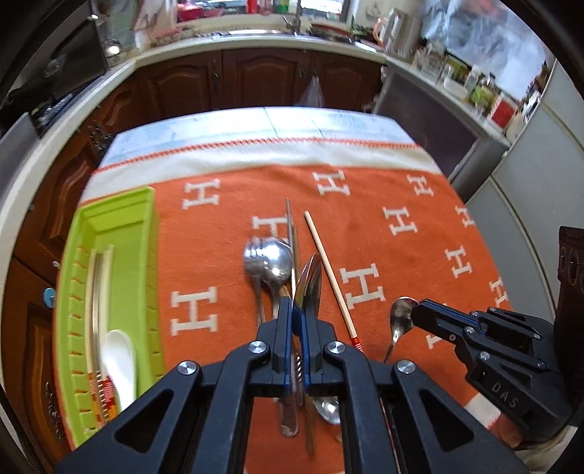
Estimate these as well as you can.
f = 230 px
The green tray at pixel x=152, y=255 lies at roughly 0.194 m from the camera.
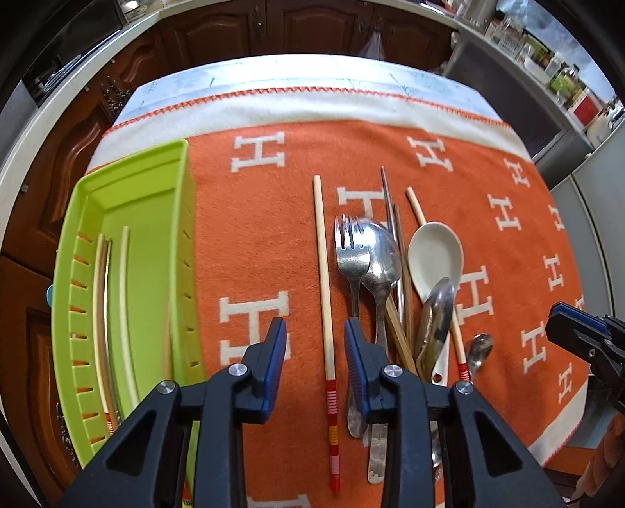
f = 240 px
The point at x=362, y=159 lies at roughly 0.197 m from the camera.
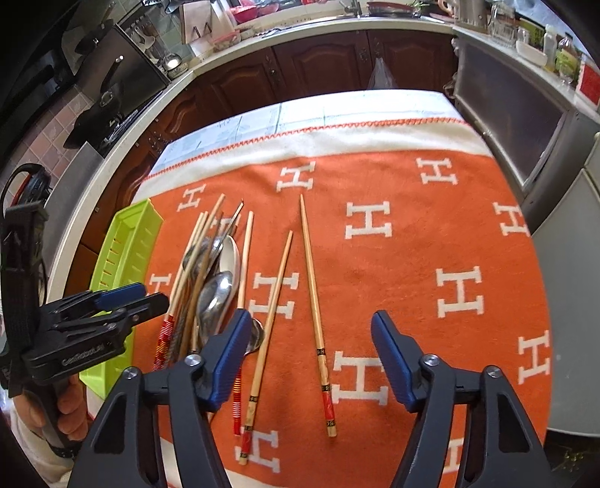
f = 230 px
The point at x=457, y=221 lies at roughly 0.199 m from the camera.
